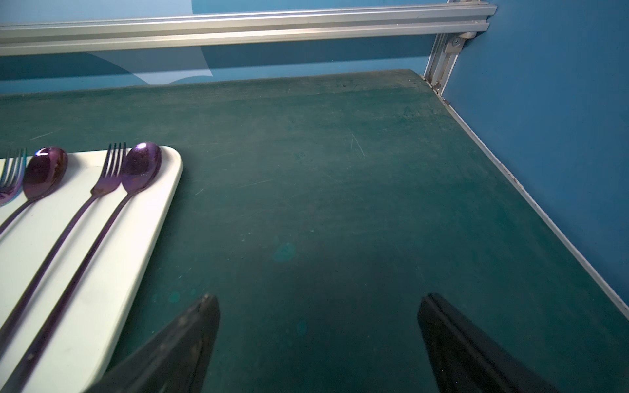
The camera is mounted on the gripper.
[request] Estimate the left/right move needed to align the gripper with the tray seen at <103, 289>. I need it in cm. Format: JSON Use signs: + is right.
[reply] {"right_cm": -16.6}
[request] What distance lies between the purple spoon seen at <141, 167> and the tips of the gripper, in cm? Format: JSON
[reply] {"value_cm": 25.7}
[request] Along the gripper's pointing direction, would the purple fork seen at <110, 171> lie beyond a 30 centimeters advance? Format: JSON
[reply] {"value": false}
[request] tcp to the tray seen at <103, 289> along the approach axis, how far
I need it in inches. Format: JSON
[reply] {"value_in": 2.3}
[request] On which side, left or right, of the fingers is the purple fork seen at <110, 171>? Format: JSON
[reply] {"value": "left"}
